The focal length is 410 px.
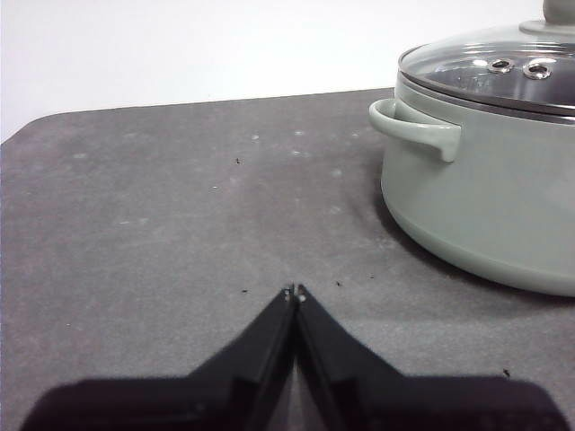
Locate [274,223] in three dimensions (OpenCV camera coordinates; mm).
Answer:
(-19, 7, 397)

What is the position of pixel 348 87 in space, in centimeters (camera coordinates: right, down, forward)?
(10.5, -24.9, 79.2)

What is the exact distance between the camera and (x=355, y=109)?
0.68 meters

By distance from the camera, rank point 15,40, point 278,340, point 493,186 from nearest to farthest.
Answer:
1. point 278,340
2. point 493,186
3. point 15,40

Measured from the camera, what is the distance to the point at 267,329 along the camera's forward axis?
9.8cm

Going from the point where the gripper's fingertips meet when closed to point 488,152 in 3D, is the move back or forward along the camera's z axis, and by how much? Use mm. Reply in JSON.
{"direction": "forward", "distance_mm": 117}

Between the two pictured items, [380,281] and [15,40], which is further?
[15,40]

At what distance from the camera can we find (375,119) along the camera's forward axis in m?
0.28

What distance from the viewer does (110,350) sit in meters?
0.27

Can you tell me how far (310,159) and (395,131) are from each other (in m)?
0.26

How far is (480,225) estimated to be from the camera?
0.27m

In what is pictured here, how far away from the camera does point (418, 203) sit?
0.31m

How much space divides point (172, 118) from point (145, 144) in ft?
0.38

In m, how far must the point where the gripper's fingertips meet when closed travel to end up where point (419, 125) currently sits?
0.17

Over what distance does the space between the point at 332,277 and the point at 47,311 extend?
21.5 centimetres

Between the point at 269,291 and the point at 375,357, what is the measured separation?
0.23m

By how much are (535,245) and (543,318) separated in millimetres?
58

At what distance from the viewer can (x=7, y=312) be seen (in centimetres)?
30.2

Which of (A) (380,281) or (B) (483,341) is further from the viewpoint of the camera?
(A) (380,281)

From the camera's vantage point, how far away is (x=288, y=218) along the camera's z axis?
0.40 meters

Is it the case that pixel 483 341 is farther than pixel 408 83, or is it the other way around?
pixel 408 83

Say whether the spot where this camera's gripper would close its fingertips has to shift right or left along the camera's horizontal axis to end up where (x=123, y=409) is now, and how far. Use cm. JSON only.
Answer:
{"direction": "left", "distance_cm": 2.2}

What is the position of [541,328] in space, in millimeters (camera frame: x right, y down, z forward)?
(163, 74, 270)

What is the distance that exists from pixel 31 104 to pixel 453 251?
28.92 inches

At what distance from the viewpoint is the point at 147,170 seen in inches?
20.02

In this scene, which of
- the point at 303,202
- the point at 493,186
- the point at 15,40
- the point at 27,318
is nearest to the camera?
the point at 493,186

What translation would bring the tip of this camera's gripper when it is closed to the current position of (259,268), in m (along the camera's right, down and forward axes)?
(-0.029, 0.016, 0.206)
